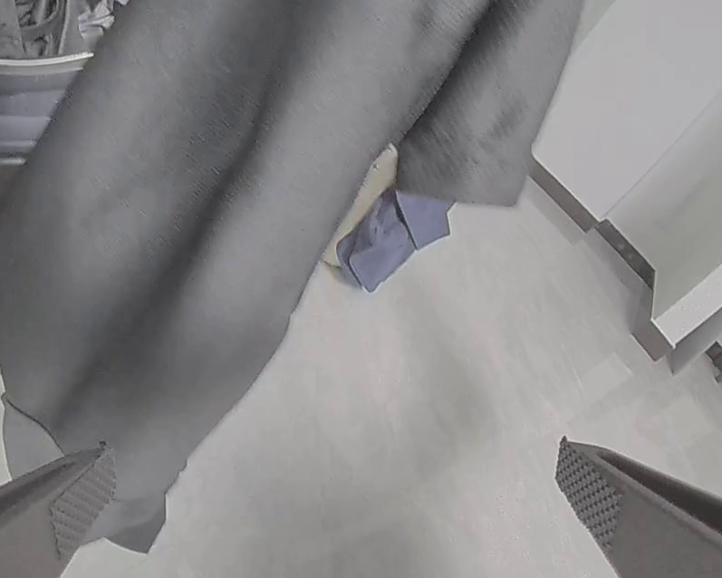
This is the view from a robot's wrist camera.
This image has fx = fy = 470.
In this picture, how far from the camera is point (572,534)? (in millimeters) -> 772 millimeters
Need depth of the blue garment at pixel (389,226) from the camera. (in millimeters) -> 699 millimeters
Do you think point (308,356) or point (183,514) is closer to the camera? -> point (183,514)
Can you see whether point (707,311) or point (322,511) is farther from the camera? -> point (707,311)
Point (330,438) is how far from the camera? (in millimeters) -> 623 millimeters
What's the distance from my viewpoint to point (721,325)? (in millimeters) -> 1518 millimeters
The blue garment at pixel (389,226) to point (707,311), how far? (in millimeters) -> 1488 millimeters
